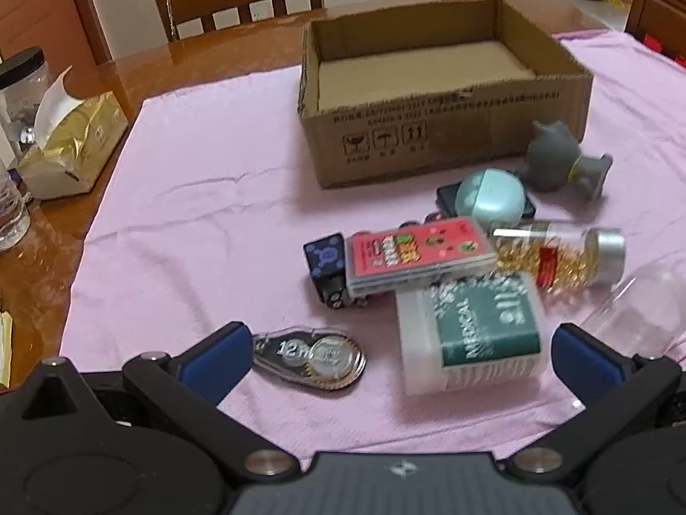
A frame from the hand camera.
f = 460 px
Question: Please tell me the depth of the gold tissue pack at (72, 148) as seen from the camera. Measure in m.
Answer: 0.404 metres

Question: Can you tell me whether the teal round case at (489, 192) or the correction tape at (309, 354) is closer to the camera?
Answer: the correction tape

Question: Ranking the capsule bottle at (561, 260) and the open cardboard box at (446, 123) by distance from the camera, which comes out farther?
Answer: the open cardboard box

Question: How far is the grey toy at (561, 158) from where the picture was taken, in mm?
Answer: 349 millimetres

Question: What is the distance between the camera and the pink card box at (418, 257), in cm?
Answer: 26.9 centimetres

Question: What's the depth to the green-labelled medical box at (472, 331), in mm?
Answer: 240 millimetres

